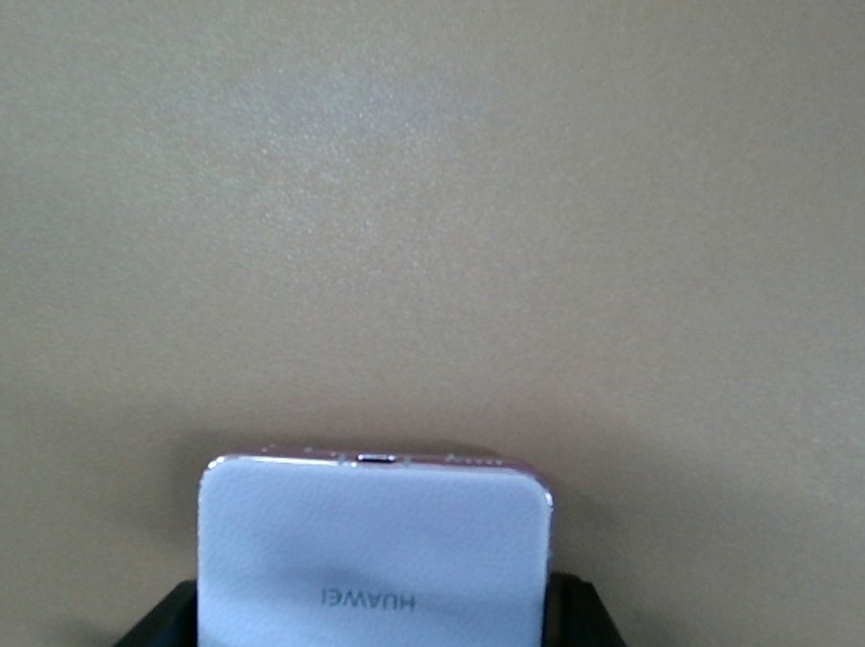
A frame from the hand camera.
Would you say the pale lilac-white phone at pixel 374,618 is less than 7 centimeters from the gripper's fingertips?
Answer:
yep
